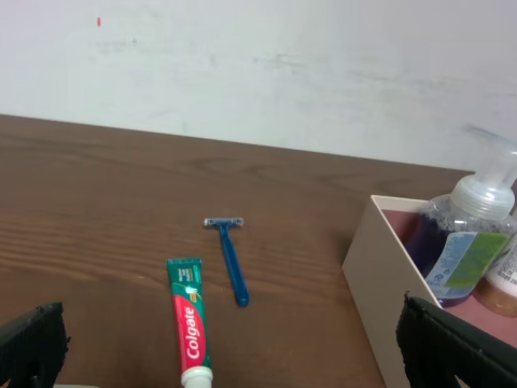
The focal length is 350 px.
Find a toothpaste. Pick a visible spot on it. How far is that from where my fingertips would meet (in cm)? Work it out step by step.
Where the fingertips would meet: pixel (222, 318), depth ≈ 9.5 cm
Toothpaste: pixel (183, 267), depth ≈ 32.6 cm
Ahead = object depth - fingertip depth = 32.6 - 9.5 = 23.1 cm
Right of the fingertips ≈ -3.8 cm
Down from the fingertips ≈ 3.4 cm
Distance = √(ahead² + right² + down²) = √(23.1² + (-3.8)² + 3.4²) = 23.7 cm
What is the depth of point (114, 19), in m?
0.519
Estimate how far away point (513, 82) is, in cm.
55.5
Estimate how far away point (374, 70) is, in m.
0.550
